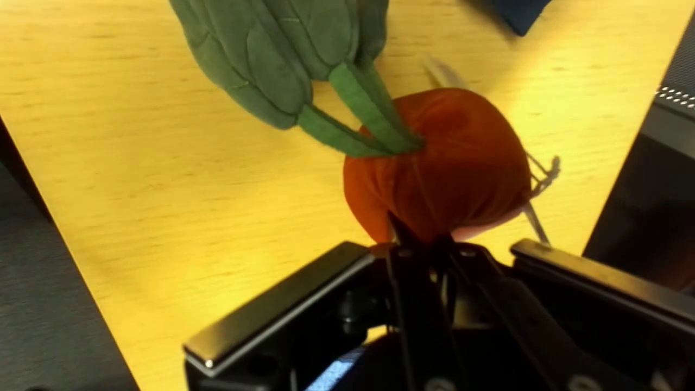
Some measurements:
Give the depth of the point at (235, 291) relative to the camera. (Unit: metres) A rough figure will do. ~0.32 m.
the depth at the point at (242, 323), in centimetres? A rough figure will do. ~9 cm.
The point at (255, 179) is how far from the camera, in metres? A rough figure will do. ~0.27 m.
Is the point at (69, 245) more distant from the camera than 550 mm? No.
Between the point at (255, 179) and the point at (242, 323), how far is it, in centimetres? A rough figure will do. ~18 cm.
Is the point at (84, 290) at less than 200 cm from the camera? Yes.
